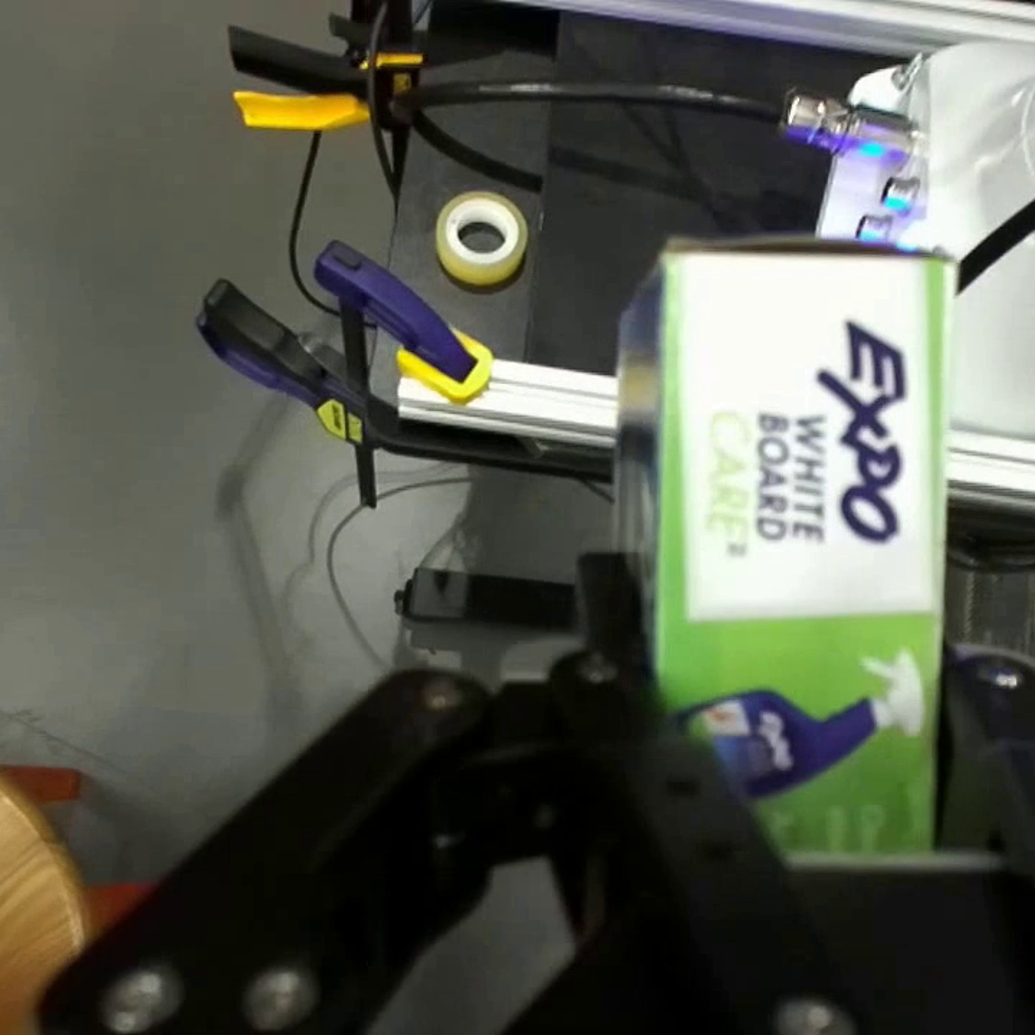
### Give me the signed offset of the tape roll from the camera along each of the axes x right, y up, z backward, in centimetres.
(-3.7, 14.3, -53.9)

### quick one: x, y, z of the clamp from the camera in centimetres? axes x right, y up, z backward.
(-6.0, 8.1, -44.4)

